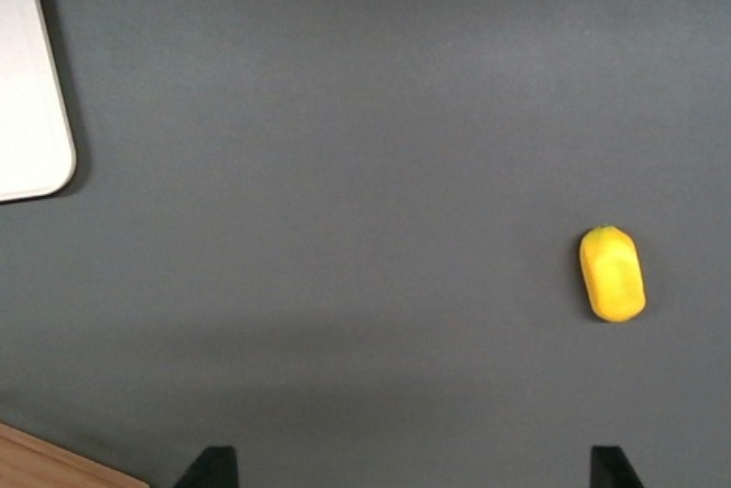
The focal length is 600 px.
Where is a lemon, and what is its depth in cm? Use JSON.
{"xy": [612, 274], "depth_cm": 48.7}
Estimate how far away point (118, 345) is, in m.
0.546
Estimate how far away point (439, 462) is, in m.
0.567
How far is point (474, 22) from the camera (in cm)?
49.2
